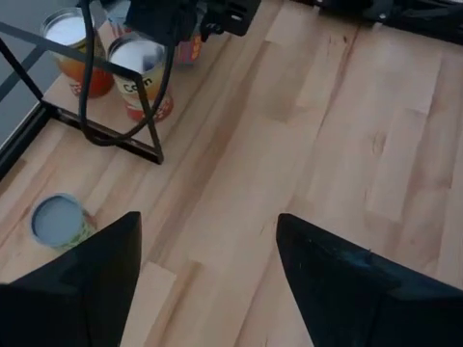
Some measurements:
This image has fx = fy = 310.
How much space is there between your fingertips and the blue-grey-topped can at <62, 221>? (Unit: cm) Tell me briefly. The blue-grey-topped can at <62, 221> is located 30.9 centimeters from the end effector's fingertips.
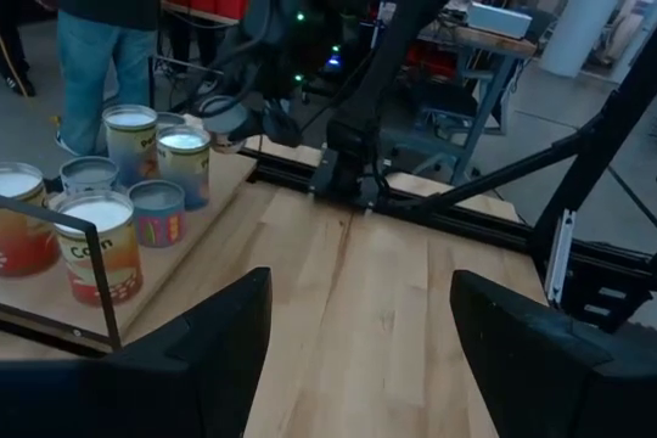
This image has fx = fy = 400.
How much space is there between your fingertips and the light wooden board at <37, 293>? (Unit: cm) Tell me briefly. The light wooden board at <37, 293> is located 43.0 centimeters from the end effector's fingertips.
